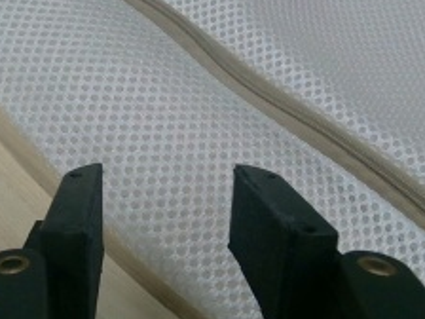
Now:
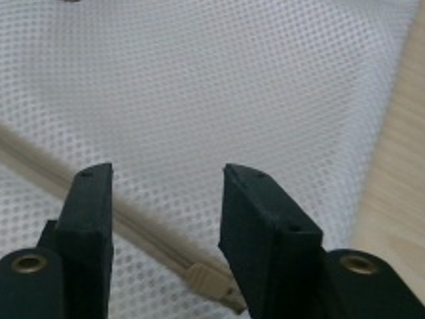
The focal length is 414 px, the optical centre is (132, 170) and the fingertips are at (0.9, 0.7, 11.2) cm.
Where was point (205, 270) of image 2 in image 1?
out of view
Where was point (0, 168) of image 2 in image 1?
[225, 90]
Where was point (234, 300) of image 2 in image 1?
out of view
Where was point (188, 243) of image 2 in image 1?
out of view
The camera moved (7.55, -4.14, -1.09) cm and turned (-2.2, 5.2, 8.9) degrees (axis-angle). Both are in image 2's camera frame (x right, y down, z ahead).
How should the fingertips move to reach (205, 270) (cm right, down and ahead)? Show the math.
In image 1: out of view, so can't triangulate
Depth ≈ 16.1 cm
Right of the camera = (x - centre x) · depth / focal length = (205 - 132) · 16.1 / 414 = 2.8 cm
Down from the camera = (y - centre y) · depth / focal length = (270 - 170) · 16.1 / 414 = 3.9 cm
Offset = (right, down, depth) - fingertips = (2.8, 3.9, 16.1) - (0.9, 0.7, 11.2) = (1.9, 3.2, 4.9) cm
Would closing now pinch that exact spot? no
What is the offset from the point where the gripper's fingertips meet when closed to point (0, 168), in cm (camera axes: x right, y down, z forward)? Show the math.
In image 1: (225, 90)
Lens distortion: small
Without the rotation = (225, 90) rotated by (2.2, -5.2, -8.9) degrees = (172, 64)
Disparity in x = 172 - 0 = 172 px
Pixels from centre = 172 - 132 = 40 px
Depth = (focal length · move right - pixels from centre · move ahead) / disparity = (414 · 7.55 - 40 · (-1.09)) / 172 = (3125.7 - (-43.6)) / 172 = 3169.3 / 172 = 18.4 cm
Right of the camera = (x - centre x) · depth / focal length = (0 - 132) · 18.4 / 414 = -5.9 cm
Down from the camera = (y - centre y) · depth / focal length = (168 - 170) · 18.4 / 414 = -0.1 cm
Offset = (right, down, depth) - fingertips = (-5.9, -0.1, 18.4) - (0.9, 0.7, 11.2) = (-6.8, -0.8, 7.2) cm
Would closing now pinch that exact spot? no
